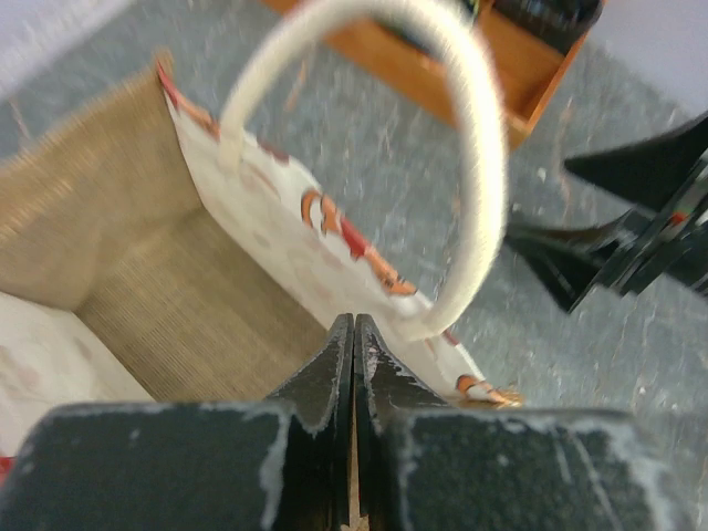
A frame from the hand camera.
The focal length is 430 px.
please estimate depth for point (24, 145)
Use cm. 31.7 centimetres
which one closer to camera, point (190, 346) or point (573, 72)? point (190, 346)
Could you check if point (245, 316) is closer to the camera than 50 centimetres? yes
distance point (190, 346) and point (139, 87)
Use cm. 17.8 centimetres
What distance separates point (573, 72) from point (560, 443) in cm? 50.6 centimetres
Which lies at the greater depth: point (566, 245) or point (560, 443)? point (566, 245)
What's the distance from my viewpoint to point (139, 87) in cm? 18.4 centimetres
